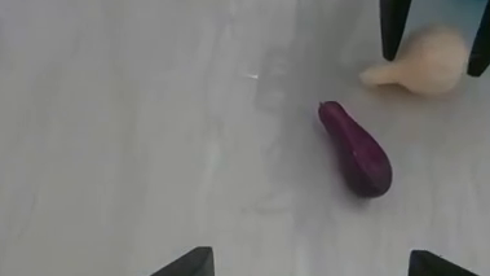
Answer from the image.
Operator: If each object's y is its pixel distance from the top edge of the image, which is nearer zero, the eggplant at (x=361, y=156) or the garlic bulb?
Robot: the garlic bulb
Operator: Scanning the photo from top to bottom, which of the garlic bulb or the eggplant would you reach first?
Robot: the garlic bulb
Operator: Is a right pan the correct fix for the garlic bulb being off-centre?
Robot: yes
